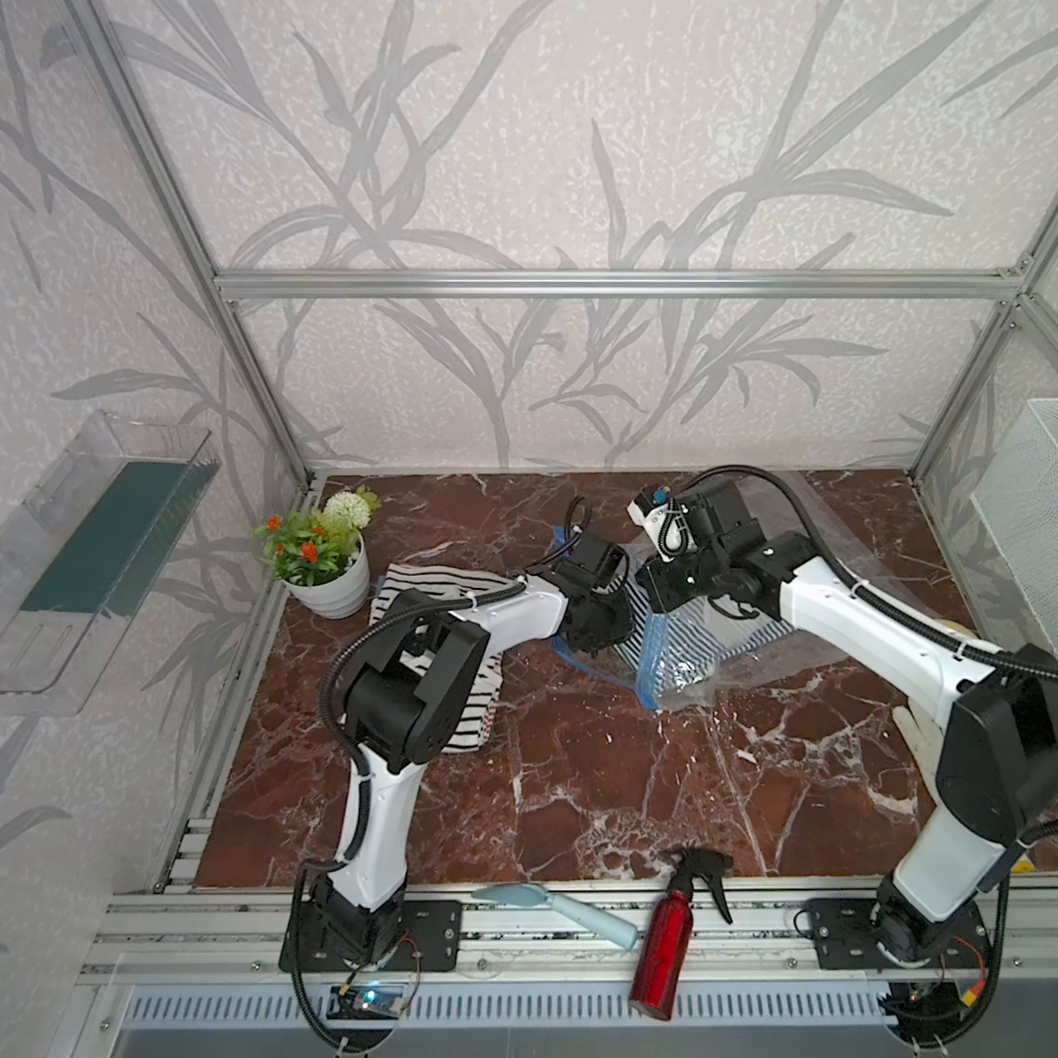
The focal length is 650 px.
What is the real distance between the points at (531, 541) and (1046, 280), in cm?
87.2
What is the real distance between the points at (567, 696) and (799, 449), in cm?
66.2
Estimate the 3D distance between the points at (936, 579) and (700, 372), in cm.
52.7
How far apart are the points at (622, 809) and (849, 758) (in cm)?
32.2
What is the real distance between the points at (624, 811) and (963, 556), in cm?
76.8
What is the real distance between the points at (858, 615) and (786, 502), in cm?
17.7
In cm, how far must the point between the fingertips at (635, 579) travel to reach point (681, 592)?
11.6
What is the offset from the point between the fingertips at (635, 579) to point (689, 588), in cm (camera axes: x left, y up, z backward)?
-5.3, -0.1, 12.3
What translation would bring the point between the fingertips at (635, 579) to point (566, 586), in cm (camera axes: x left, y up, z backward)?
8.9, 0.1, 11.6
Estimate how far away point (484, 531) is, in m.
1.15
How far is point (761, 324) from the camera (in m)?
1.05
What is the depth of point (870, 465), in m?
1.27
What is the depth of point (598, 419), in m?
1.19
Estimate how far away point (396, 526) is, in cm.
115.6
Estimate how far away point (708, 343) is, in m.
1.07
